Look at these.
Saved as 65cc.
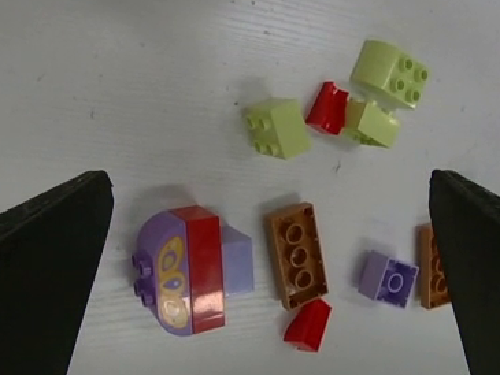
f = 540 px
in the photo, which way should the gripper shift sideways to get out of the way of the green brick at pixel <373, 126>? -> Left
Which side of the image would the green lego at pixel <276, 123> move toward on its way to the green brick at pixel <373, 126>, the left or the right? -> Right
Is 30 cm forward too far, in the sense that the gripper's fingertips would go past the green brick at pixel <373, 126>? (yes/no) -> Yes
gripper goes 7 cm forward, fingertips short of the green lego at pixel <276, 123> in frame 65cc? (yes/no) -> Yes
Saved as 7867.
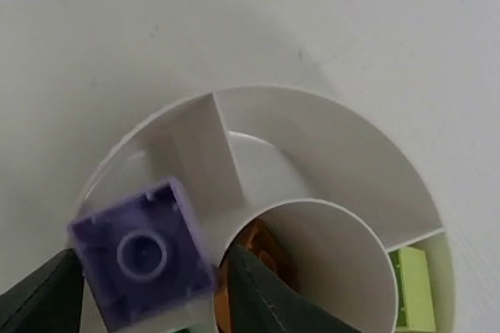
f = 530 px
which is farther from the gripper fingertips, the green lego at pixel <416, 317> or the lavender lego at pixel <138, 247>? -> The green lego
